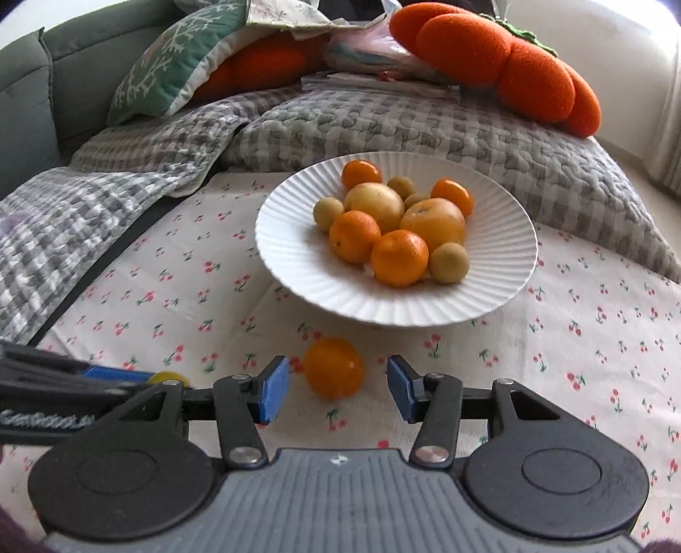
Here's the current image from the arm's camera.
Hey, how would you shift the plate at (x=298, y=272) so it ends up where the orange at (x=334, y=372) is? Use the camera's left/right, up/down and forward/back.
right: 23 mm / down: 55 mm / back: 33 mm
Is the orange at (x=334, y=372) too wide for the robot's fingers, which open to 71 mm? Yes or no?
no
